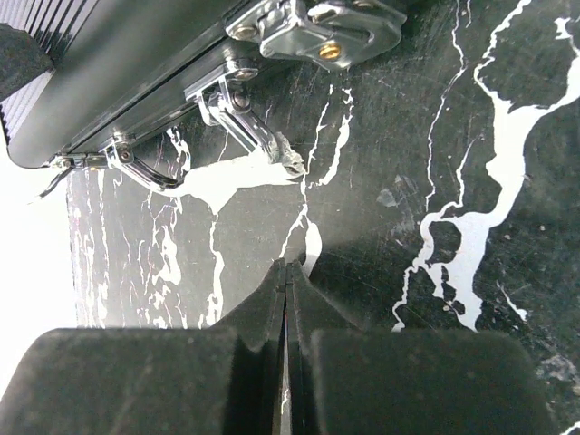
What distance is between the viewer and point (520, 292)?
93 millimetres

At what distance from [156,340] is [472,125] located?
0.306 feet

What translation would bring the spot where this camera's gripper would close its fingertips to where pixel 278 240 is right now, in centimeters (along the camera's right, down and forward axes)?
(-0.4, -1.1, 0.8)

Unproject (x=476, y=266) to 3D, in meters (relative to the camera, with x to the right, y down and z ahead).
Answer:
(0.052, 0.013, 0.100)

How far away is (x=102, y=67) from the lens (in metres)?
0.109

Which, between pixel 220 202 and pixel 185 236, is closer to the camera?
pixel 220 202

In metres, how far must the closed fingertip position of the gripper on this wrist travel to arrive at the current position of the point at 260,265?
0.024

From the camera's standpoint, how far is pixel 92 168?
0.227m

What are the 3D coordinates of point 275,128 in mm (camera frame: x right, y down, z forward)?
(-6, -38, 146)

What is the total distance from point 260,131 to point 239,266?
81 mm

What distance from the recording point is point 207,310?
0.704ft

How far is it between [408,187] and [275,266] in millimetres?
55

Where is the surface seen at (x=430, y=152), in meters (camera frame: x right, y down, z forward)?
(0.041, -0.020, 0.103)

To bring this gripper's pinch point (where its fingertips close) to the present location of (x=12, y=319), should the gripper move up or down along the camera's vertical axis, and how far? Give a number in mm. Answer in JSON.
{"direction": "down", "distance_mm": 115}

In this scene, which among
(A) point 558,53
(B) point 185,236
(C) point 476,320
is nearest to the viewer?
(A) point 558,53

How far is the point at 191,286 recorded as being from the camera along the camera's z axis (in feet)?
0.736

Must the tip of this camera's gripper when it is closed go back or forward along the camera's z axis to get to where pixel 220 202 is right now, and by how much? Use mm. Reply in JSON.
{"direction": "forward", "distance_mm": 34}

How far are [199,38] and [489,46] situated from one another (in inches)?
2.85

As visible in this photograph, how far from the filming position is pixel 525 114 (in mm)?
85

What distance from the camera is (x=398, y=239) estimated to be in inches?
4.55

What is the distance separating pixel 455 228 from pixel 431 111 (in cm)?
3.4

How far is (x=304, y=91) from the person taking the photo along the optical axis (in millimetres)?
132

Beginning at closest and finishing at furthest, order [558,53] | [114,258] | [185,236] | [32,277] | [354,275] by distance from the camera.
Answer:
[558,53], [354,275], [185,236], [114,258], [32,277]

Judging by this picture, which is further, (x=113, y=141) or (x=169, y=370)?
(x=113, y=141)

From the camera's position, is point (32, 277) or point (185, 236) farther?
point (32, 277)

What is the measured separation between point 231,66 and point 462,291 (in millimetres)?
95

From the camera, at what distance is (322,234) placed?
0.454 ft
